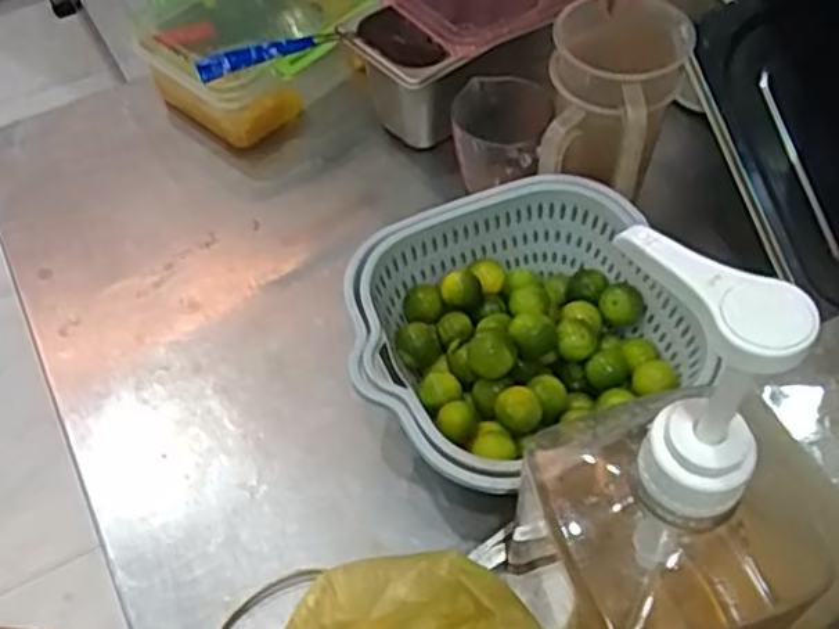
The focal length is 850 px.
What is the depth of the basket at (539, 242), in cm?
56.5
